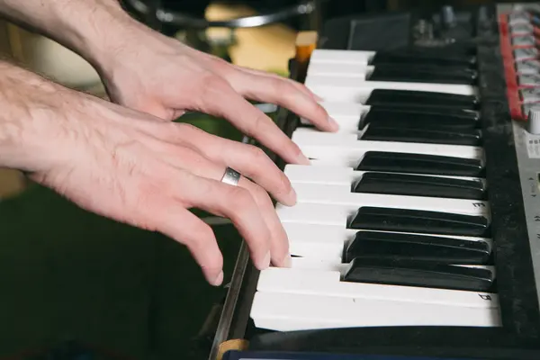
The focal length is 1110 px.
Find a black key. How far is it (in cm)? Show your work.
Location: (420, 274)
Opposite edges: (346, 271), (494, 280)
Apparent size = sqrt((494 - 346)**2 + (280 - 271)**2) = 148 px
Real size ~ 8.8 cm
Distance = focal length * real size / apparent size = 1110 * 8.8 / 148 = 66.0 cm
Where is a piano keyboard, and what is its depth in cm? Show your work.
Location: (386, 201)
Opposite edges: (367, 325), (410, 55)
Apparent size = sqrt((410 - 367)**2 + (325 - 55)**2) = 273 px
Real size ~ 17.7 cm
Distance = focal length * real size / apparent size = 1110 * 17.7 / 273 = 72.0 cm
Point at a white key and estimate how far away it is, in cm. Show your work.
Location: (359, 313)
Opposite edges: (251, 310), (499, 317)
Apparent size = sqrt((499 - 251)**2 + (317 - 310)**2) = 248 px
Real size ~ 14.2 cm
Distance = focal length * real size / apparent size = 1110 * 14.2 / 248 = 63.6 cm
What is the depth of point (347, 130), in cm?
80.7
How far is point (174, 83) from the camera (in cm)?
78.7
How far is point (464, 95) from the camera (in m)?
0.827
